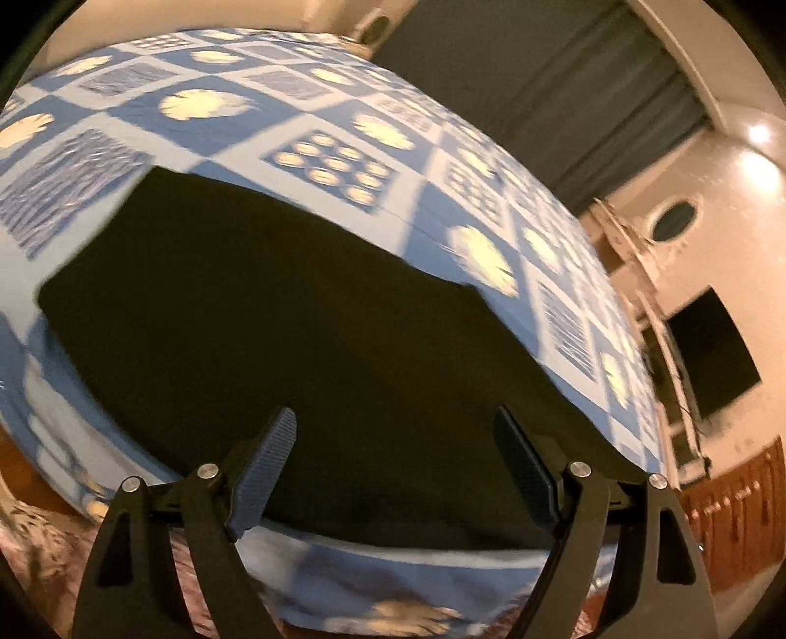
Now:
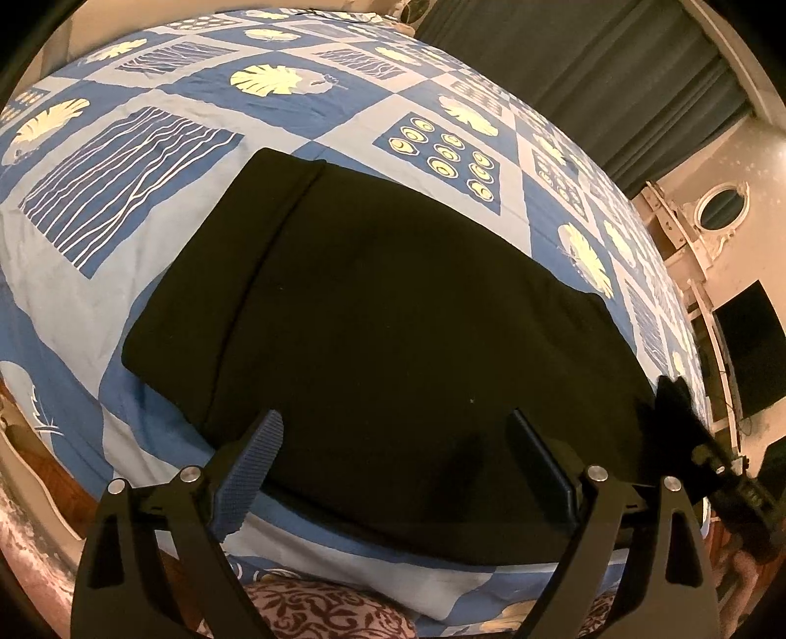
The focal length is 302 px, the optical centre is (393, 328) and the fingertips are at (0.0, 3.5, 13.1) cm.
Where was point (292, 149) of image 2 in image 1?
[186, 166]
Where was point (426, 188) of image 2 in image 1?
[295, 194]
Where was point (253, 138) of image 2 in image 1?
[162, 158]
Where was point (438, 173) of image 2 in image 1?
[317, 181]
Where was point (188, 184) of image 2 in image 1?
[107, 196]
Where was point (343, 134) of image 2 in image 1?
[235, 151]
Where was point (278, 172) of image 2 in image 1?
[159, 186]
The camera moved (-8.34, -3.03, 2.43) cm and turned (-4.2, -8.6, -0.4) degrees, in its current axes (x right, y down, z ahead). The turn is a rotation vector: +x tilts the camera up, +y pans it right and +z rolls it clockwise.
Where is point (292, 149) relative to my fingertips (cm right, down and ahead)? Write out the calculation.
Match in image 1: (186, 166)
Lens distortion: too large to triangulate
Estimated depth ≈ 19.8 cm
Right of the camera ≈ -8.1 cm
Down from the camera ≈ -14.2 cm
Offset = (right, down, depth) − fingertips = (-8.1, -14.2, 19.8) − (0.0, 3.5, 13.1) = (-8.1, -17.7, 6.7) cm
Is that point where the fingertips would close? no
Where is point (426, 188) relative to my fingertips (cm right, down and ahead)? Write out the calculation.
Match in image 1: (295, 194)
Lens distortion: too large to triangulate
Estimated depth ≈ 24.2 cm
Right of the camera ≈ 2.9 cm
Down from the camera ≈ -12.2 cm
Offset = (right, down, depth) − fingertips = (2.9, -12.2, 24.2) − (0.0, 3.5, 13.1) = (2.9, -15.7, 11.1) cm
Is that point where the fingertips would close? no
